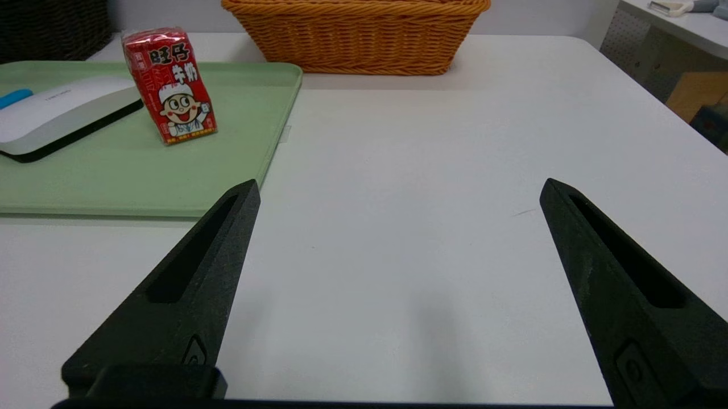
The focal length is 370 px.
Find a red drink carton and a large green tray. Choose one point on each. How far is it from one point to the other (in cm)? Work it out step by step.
Red drink carton: at (157, 49), depth ~ 28.8 cm
Large green tray: at (117, 175), depth ~ 30.3 cm
Gap across the image ~ 10.7 cm
Depth gap = 30.3 - 28.8 = 1.5 cm
Straight-line distance = sqrt(gap across the image**2 + depth gap**2) = sqrt(10.7**2 + 1.5**2) = 10.8 cm
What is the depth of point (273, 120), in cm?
36.8
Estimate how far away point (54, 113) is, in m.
0.317
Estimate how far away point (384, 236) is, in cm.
25.3
